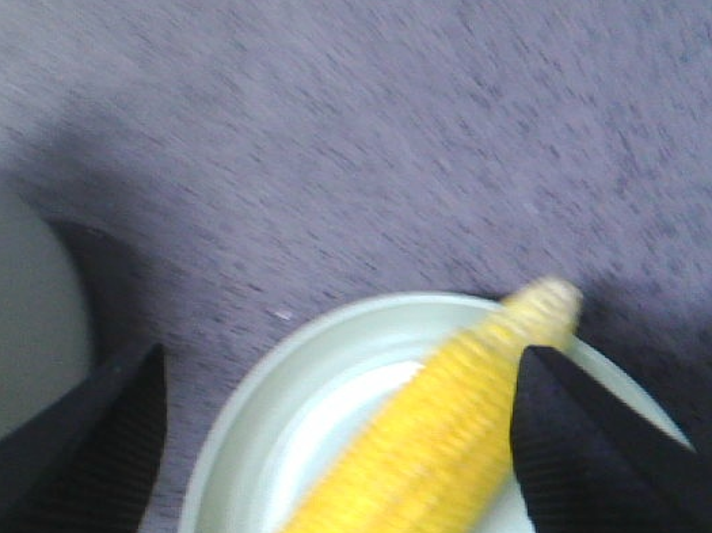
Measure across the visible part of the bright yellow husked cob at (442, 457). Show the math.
Real span: about 4.2 cm
Endpoints: (382, 407), (490, 497)
Span in the image = sqrt((490 - 382)^2 + (497 - 407)^2) = 141 px
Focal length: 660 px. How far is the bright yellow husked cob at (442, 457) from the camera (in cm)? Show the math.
Distance from the camera = focal length * real span / span in the image = 660 * 4.2 / 141 = 19.7 cm
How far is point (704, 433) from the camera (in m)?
0.22
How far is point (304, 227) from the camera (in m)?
0.32
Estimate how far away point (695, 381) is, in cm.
22.6
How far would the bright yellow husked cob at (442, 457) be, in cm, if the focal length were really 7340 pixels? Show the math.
Distance from the camera = focal length * real span / span in the image = 7340 * 4.2 / 141 = 218.6 cm
